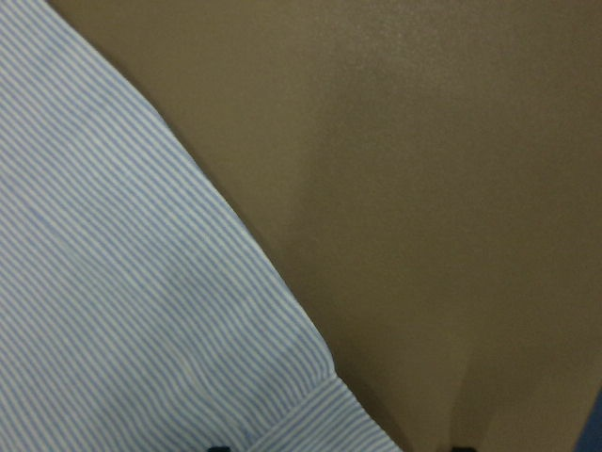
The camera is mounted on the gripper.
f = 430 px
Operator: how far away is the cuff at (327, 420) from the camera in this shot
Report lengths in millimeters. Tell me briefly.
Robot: The z-distance from the camera to the cuff at (327, 420) is 142 mm.
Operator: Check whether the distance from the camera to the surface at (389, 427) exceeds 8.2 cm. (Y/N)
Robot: Y.
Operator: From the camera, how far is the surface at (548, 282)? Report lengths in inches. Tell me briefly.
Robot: Along the camera's viewing axis, the surface at (548, 282) is 5.8 in out.
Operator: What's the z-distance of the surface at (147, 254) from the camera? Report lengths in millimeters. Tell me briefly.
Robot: The distance from the camera to the surface at (147, 254) is 144 mm.
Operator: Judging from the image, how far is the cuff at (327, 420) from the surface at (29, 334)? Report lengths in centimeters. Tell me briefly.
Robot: The straight-line distance between the cuff at (327, 420) and the surface at (29, 334) is 10.4 cm.
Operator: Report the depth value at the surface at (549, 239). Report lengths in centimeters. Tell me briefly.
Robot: Seen from the camera, the surface at (549, 239) lies at a depth of 14.6 cm.
